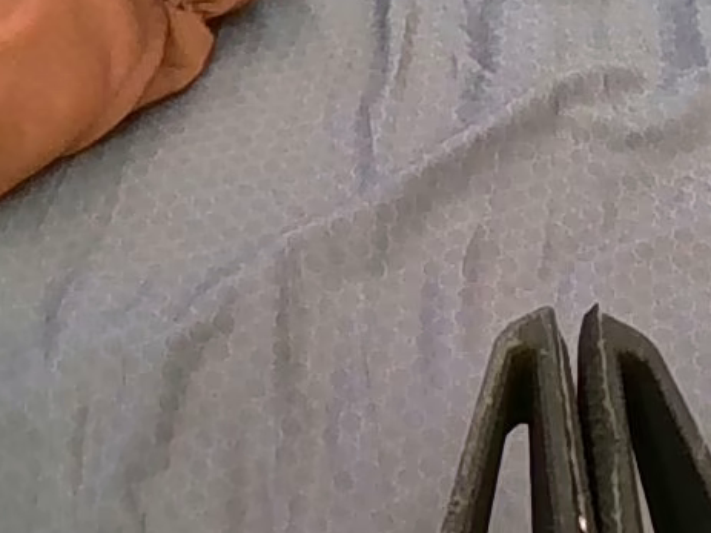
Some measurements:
Query: What is the distance between point (419,92) and point (154,218), measured point to point? [millimeters] Roughly is fine.
Result: 107
Query: What is the distance between point (240,169) and point (469,91), measured point to point? [millimeters] Roughly is fine.
Result: 88
Query: What is the distance between point (404,76) and point (338,22), measured point to point? [millimeters] Roughly is fine.
Result: 44
Query: Work out how far point (154,218) is from the camera's viewpoint. [millimeters] Roughly is fine.
Result: 324
Query: What depth does the camera see point (240,169) at? [millimeters] Roughly is fine.
Result: 338
Query: How far back from the lens is point (469,91)? [millimeters] Roughly is fine.
Result: 361
